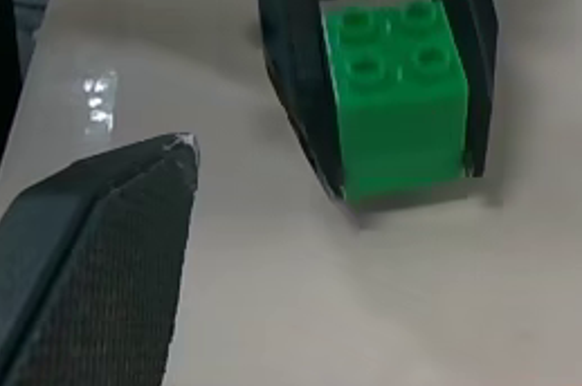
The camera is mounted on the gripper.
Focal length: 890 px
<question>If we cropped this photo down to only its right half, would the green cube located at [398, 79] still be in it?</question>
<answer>Yes</answer>
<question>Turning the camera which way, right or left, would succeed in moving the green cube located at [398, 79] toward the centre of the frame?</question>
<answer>Right</answer>
